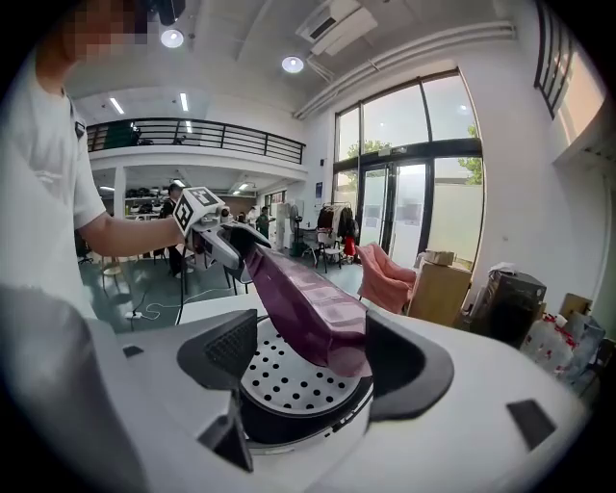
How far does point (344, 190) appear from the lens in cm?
385.9

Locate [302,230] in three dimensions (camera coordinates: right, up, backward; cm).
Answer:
(-17.0, 33.7, -428.7)

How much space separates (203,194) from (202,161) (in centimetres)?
424.0

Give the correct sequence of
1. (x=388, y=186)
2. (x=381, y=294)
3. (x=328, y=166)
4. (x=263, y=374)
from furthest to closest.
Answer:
(x=328, y=166) > (x=388, y=186) > (x=381, y=294) > (x=263, y=374)

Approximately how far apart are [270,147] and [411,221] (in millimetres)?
4362

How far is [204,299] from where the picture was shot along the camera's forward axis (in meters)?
1.695

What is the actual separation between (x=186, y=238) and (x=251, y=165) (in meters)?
4.360

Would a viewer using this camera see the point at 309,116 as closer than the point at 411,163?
No

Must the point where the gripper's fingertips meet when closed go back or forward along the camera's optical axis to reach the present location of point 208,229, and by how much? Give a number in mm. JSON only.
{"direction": "forward", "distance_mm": 125}

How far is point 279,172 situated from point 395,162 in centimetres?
321.7

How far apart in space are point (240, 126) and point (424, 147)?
4640 millimetres

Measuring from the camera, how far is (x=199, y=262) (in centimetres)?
26.3

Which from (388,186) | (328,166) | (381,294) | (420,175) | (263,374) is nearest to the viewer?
(263,374)

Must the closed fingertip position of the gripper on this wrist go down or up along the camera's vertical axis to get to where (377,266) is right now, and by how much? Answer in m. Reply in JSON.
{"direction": "down", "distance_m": 0.265}

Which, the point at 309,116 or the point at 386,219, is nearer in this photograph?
the point at 386,219

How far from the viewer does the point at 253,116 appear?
349.0 centimetres

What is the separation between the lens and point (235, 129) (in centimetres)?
331.7

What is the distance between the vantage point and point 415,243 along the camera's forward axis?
2456 millimetres

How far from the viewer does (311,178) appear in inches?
177.23

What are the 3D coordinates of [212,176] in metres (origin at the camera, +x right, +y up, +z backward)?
(-3.705, 2.516, -4.750)

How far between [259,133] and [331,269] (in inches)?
174.12

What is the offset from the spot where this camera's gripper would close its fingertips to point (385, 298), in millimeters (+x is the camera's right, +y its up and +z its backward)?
(831, -547, -1291)

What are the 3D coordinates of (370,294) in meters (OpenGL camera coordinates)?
(0.695, -0.590, -1.521)

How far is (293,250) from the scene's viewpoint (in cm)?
435.1

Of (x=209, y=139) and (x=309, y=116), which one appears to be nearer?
(x=209, y=139)

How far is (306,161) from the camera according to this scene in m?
4.616

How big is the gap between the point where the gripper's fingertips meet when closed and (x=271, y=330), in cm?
48.2
